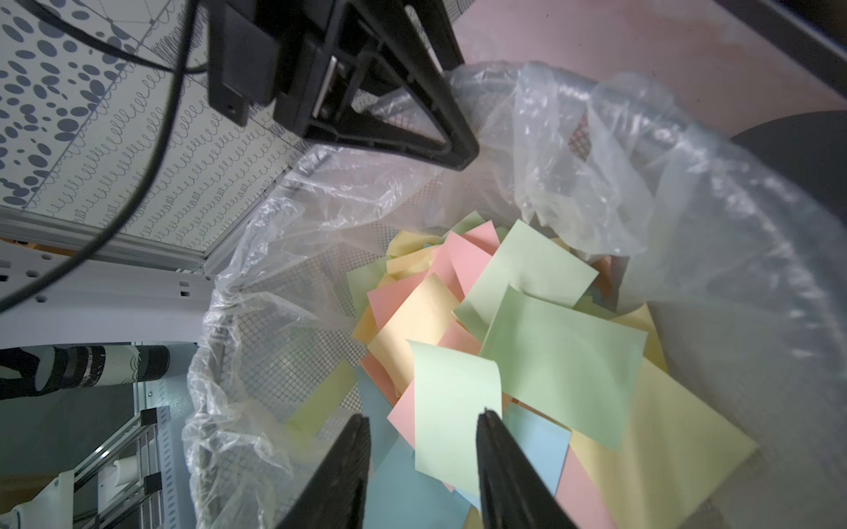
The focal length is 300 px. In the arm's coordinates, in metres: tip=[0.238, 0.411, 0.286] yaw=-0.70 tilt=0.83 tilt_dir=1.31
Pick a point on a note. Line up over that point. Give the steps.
Note: pixel (458, 389)
Where the gripper would land: (471, 399)
Gap right in the image ≈ -0.006 m
Gap up in the image ≈ 0.004 m
Image right, in the arm's axes = (cos(yaw), sin(yaw)) = (cos(-0.70), sin(-0.70)) = (0.765, -0.644)
Image up, in the arm's axes = (-sin(yaw), cos(yaw)) = (0.644, 0.765)
Move = gap right × image right + gap up × image up = -0.006 × (0.765, -0.644) + 0.004 × (0.644, 0.765) = (-0.002, 0.007) m
New position = tip + move = (0.238, 0.411) + (-0.002, 0.007) = (0.236, 0.418) m
Distance to move = √((-0.002)² + 0.007²) = 0.007 m
Lined up already (within 0.02 m)? 0.007 < 0.02, so yes
